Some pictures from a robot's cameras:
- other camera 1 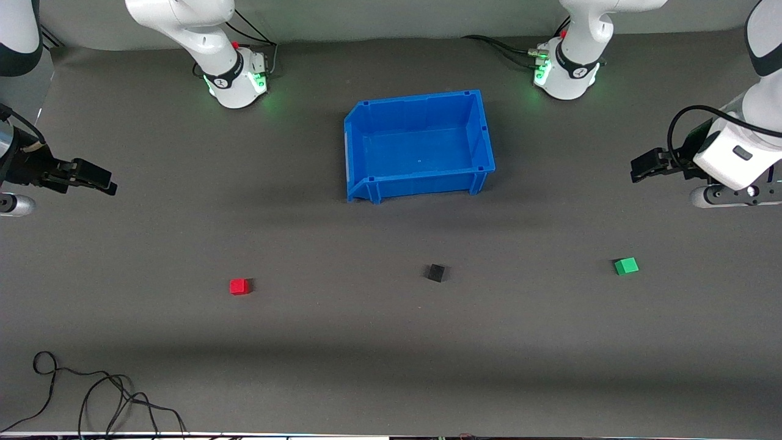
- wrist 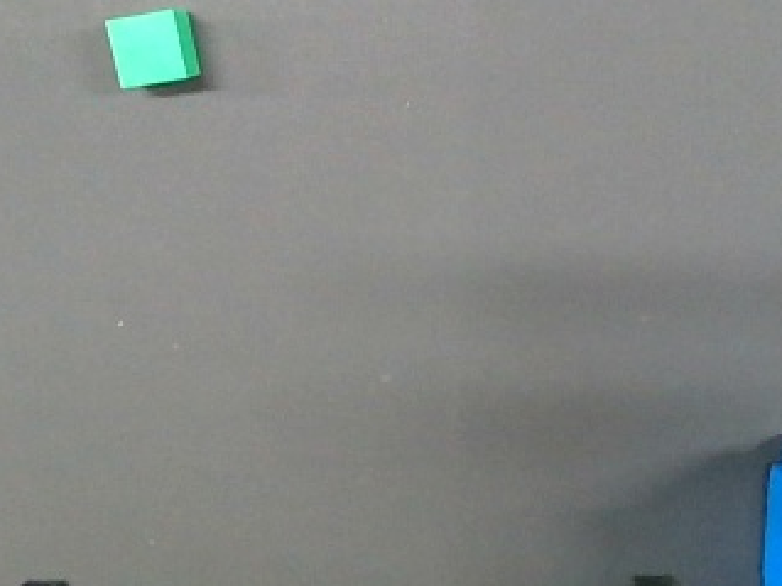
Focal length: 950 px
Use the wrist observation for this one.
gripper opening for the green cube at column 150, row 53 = 0.045 m
